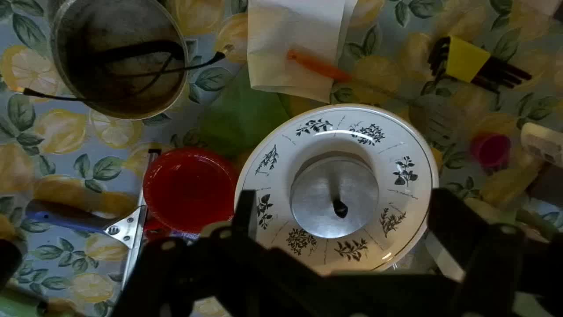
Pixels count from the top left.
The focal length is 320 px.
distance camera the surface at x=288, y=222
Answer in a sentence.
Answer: The surface at x=288, y=222 lies at roughly 57.9 cm from the camera.
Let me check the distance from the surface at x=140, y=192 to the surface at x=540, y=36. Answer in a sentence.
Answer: The segment joining the surface at x=140, y=192 and the surface at x=540, y=36 has a length of 68.5 cm.
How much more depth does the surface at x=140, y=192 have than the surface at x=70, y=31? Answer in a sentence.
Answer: From the camera, the surface at x=140, y=192 is more distant than the surface at x=70, y=31 by 13.0 cm.
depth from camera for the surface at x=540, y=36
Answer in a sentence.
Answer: From where the picture was taken, the surface at x=540, y=36 is about 50.1 cm away.
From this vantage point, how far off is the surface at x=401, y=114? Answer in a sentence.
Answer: The surface at x=401, y=114 is at a depth of 53.2 cm.
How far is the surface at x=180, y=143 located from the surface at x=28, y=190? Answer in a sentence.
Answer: The distance of the surface at x=180, y=143 from the surface at x=28, y=190 is about 25.6 cm.
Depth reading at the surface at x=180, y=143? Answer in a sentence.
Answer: The camera is separated from the surface at x=180, y=143 by 51.6 cm.
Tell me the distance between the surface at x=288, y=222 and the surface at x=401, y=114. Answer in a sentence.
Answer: The segment joining the surface at x=288, y=222 and the surface at x=401, y=114 has a length of 26.8 cm.
